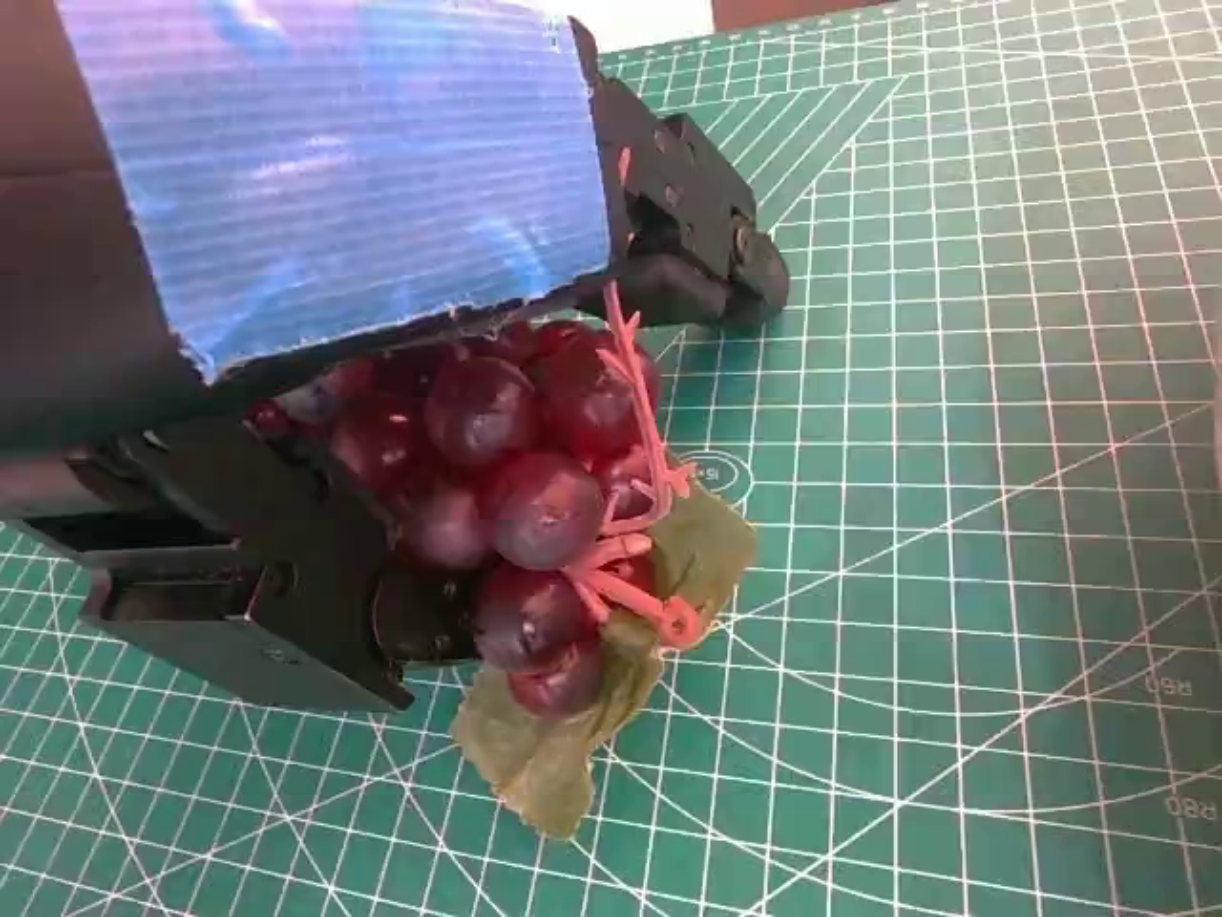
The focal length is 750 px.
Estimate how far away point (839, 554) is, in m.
0.142
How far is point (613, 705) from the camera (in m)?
0.115
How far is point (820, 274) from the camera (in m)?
0.183
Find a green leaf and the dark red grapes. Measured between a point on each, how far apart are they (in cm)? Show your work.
Green leaf: at (545, 767), depth ≈ 12.0 cm
Dark red grapes: at (514, 486), depth ≈ 9.7 cm
Gap across the image ≈ 4.6 cm
Depth gap = 12.0 - 9.7 = 2.3 cm
Total distance = √(gap across the image² + depth gap²) = √(4.6² + 2.3²) = 5.1 cm
